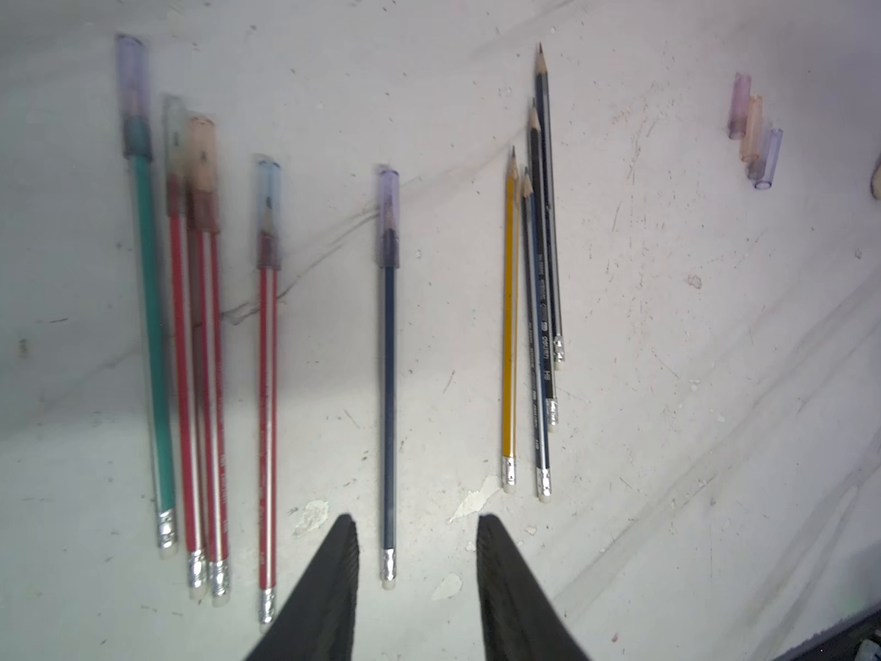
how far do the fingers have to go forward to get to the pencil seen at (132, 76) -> Roughly 0.127 metres.
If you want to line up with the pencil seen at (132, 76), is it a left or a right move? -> Confirmed: left.
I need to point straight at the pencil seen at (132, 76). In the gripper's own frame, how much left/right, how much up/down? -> The gripper should go 0.126 metres left and 0.106 metres up.
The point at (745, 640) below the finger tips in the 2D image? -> Yes.
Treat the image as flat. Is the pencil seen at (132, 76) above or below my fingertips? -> In the image, the pencil seen at (132, 76) is above the fingertips.
